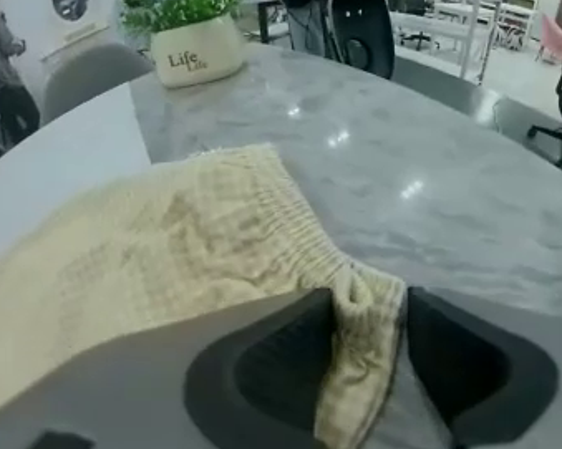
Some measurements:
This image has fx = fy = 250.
From the camera, how far is the spot at pixel (534,116)?
(1) 1.07 meters
(2) 1.96 meters
(1) 1.07 meters
How far is the spot at pixel (332,393) located from the spot at pixel (174,153)?
(1) 1.43 meters
(2) 0.40 meters
(3) 0.76 meters
(4) 0.21 meters
(4) 0.21 meters
Taking 0.1 meters as the threshold, is the spot at pixel (174,153) beyond it from the camera?
(1) Yes
(2) No
(1) Yes
Between the spot at pixel (385,146) and the spot at pixel (534,116), what's the distance?
(1) 0.69 meters
(2) 2.03 meters
(3) 1.18 meters
(2) 2.03 meters
